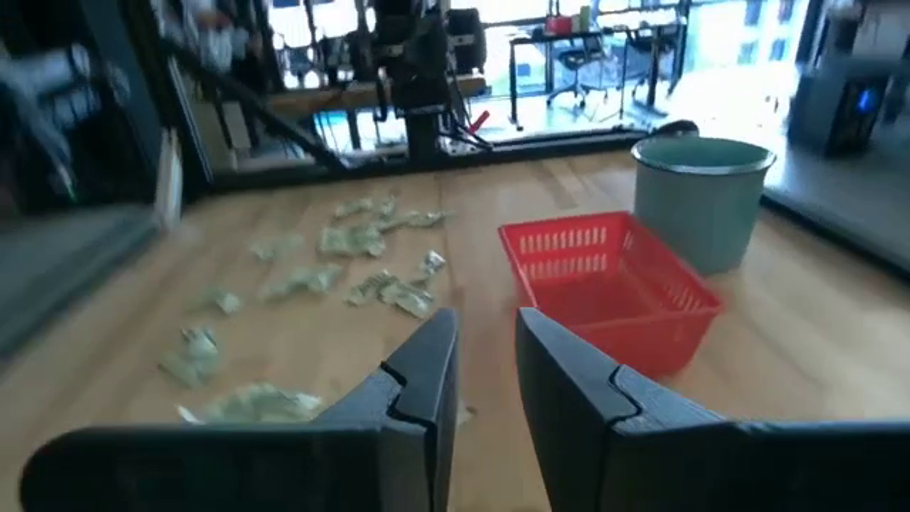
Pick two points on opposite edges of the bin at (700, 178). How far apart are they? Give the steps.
Physical span ≈ 9.9 cm
Opposite edges: (636, 181), (755, 218)
Apparent span = √((755 − 636)² + (218 − 181)²) = 125 px
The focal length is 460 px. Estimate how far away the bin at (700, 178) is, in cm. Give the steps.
Depth = focal length × physical span ÷ apparent span = 460 × 9.9 ÷ 125 = 36.4 cm
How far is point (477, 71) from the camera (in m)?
0.527
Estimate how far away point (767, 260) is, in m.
0.408
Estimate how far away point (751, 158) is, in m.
0.396
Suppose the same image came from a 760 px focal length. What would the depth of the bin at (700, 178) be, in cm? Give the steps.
Depth = focal length × physical span ÷ apparent span = 760 × 9.9 ÷ 125 = 60.2 cm
